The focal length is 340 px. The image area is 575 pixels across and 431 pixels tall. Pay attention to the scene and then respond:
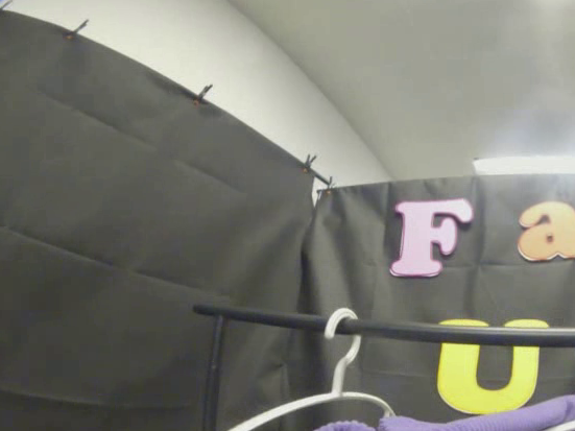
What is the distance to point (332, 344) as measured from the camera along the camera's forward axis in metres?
0.943

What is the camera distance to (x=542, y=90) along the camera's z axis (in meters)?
1.458

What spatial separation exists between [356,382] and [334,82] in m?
1.977

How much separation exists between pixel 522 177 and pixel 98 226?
1.307 meters

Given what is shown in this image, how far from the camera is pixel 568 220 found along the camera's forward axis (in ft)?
2.506

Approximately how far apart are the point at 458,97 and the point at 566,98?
72.1 centimetres

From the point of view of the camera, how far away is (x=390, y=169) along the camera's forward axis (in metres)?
2.699

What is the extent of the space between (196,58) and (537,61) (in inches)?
69.67

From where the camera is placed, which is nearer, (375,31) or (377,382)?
(377,382)

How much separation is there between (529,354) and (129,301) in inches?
41.41

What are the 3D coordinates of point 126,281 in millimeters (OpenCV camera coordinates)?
(-421, 169, 774)

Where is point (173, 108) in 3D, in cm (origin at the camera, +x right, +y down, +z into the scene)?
(-39.8, -42.8, 104.9)

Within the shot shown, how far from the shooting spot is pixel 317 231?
4.082 feet

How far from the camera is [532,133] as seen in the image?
70.18 inches

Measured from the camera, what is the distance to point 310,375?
3.036 feet

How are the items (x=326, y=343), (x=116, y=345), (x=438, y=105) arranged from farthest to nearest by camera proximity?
1. (x=438, y=105)
2. (x=326, y=343)
3. (x=116, y=345)

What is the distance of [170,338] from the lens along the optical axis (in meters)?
0.799

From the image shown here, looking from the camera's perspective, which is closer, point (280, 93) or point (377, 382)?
point (377, 382)

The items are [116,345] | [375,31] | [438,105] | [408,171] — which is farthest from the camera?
[408,171]

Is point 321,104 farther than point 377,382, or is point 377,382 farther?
point 321,104

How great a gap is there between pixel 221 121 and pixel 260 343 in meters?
0.900

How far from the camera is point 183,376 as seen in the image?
2.554 feet

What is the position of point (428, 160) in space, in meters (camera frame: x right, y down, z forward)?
(1.088, -0.536, 2.454)
